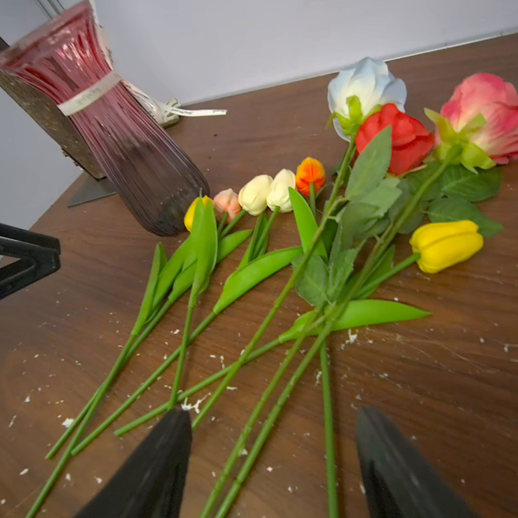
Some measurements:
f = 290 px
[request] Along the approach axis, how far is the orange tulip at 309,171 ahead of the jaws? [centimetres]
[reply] 25.2 cm along the approach axis.
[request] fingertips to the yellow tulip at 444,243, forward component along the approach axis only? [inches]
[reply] Estimated 5.0 in.
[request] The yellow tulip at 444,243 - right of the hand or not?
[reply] yes
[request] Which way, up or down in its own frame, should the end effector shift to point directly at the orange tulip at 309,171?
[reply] Shift up.
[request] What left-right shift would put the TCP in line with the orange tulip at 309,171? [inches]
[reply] Roughly 2.0 in to the right.
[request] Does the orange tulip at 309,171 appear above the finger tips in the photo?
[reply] Yes.
